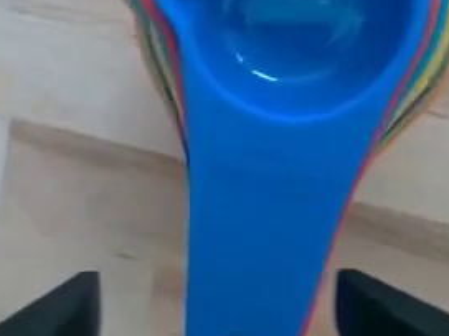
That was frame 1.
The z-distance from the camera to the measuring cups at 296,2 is 13cm.
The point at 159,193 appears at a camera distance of 21cm.
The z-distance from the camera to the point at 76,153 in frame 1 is 21cm.
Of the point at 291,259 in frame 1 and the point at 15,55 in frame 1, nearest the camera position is the point at 291,259 in frame 1.
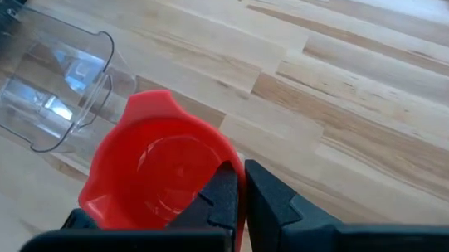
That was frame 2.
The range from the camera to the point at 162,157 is 13cm.
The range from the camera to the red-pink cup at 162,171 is 13cm.
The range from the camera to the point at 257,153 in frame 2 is 39cm.
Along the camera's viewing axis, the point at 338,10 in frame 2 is 43cm out.
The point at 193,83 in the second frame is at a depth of 42cm.
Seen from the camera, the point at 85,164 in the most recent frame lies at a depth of 41cm.
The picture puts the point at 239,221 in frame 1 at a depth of 14cm.
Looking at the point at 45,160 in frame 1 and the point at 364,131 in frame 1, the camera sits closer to the point at 364,131 in frame 1.
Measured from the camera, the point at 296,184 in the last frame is 37cm away.
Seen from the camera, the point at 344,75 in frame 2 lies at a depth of 40cm.
